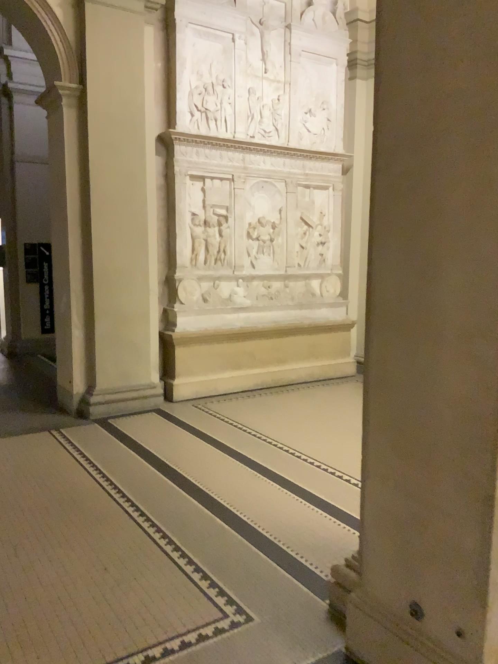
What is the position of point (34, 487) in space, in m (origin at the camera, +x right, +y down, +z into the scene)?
(-1.44, 1.10, 3.74)

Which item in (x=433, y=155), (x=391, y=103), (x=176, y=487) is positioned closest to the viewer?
(x=433, y=155)

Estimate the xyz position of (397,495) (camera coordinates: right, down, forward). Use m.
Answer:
(0.54, 0.62, 2.02)

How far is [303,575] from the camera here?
273 centimetres

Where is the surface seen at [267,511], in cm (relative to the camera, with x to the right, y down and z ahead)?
(12, 115, 343)

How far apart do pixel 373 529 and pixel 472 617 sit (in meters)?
0.45

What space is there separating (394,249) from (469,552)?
1.04m

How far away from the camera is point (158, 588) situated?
2621mm

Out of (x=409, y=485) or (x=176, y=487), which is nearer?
(x=409, y=485)

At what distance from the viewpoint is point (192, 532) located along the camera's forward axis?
3.16 m

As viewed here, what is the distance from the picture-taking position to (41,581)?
2.67 metres

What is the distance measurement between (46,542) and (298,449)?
216 centimetres

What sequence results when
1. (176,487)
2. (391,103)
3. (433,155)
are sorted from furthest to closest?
(176,487) → (391,103) → (433,155)

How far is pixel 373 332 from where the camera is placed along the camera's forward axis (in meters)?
2.07

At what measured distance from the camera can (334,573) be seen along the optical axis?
2473 millimetres

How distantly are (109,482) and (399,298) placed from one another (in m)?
2.66

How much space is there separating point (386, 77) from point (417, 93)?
0.56ft

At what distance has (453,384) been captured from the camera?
1787 millimetres

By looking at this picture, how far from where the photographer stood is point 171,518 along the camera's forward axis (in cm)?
331

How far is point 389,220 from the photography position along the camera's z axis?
6.53 ft

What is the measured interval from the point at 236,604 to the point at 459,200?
1967 mm
